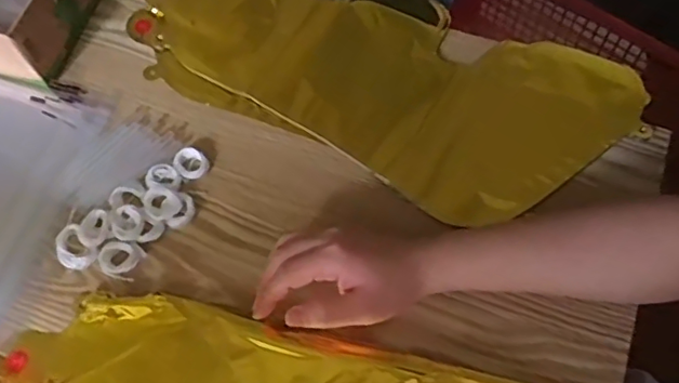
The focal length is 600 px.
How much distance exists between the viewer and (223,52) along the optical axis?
54.8 centimetres

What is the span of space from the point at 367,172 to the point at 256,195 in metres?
0.092

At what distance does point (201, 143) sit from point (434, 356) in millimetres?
256

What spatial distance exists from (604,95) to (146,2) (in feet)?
1.406

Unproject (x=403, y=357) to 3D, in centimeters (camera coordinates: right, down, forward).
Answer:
(4.6, 11.9, 43.5)

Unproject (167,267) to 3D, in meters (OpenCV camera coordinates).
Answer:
(-0.134, 0.059, 0.470)

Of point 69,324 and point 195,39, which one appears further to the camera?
point 195,39

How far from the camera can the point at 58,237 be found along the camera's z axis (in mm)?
479

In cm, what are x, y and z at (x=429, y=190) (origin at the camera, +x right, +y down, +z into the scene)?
(7.6, 0.0, 50.9)

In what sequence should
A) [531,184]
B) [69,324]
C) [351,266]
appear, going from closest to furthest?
[351,266], [69,324], [531,184]

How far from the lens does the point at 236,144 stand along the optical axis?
51.4 cm

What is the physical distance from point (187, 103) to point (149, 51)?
2.83 inches

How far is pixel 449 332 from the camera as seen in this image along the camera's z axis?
17.54 inches

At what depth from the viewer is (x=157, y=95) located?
535 mm

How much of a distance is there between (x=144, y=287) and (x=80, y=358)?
0.218 feet

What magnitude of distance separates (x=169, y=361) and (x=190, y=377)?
0.020 meters

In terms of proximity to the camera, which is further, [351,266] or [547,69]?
[547,69]

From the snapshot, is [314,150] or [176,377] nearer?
[176,377]

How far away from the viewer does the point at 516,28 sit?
1069mm

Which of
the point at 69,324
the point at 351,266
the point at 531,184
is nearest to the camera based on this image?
the point at 351,266

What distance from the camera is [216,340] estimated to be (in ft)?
1.439

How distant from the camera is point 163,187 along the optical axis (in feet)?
1.587

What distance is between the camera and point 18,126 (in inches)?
20.72
